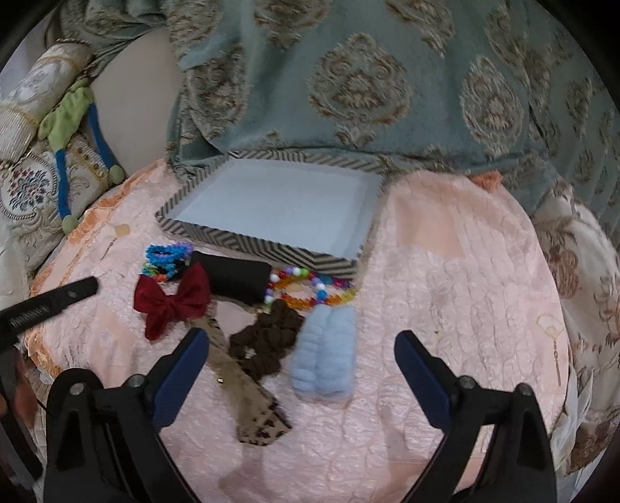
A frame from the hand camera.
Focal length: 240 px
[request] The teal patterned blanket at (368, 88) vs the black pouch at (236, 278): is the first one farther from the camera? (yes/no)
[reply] yes
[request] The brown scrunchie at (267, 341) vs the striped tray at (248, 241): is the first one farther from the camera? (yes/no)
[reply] no
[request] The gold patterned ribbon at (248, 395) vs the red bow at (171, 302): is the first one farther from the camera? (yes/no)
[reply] no
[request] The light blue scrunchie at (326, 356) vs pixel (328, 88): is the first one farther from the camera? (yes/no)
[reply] no
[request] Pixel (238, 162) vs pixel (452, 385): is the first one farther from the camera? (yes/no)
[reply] yes
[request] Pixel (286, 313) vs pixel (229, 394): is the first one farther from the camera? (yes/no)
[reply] yes
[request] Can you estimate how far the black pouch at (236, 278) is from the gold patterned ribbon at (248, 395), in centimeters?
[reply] Approximately 12.7 cm.
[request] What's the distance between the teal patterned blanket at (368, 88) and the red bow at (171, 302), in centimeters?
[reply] Approximately 47.8 cm.
